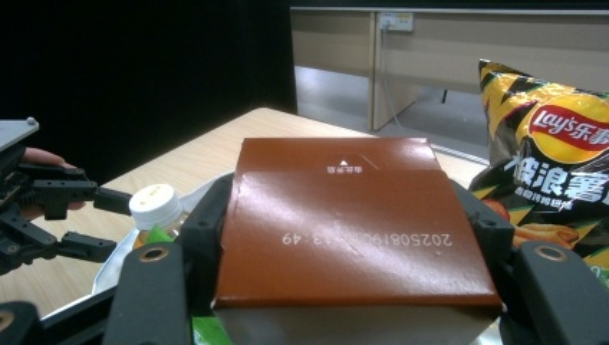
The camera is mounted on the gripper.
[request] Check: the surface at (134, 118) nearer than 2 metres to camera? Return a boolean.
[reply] True
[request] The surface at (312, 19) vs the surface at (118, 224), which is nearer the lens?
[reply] Between the surface at (312, 19) and the surface at (118, 224), the one that comes first in depth is the surface at (118, 224).
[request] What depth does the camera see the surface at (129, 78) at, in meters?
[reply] The distance from the camera to the surface at (129, 78) is 1.184 metres.
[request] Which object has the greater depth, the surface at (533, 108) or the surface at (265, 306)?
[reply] Ranking the surface at (533, 108) and the surface at (265, 306) by depth, the farther comes out as the surface at (533, 108).
